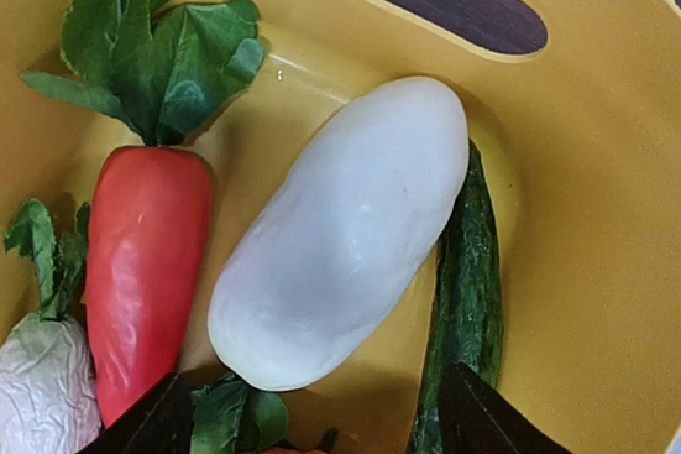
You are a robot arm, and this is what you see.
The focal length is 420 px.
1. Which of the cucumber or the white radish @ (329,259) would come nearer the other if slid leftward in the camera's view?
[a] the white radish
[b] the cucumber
b
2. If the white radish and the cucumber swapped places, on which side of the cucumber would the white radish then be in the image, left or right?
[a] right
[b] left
a
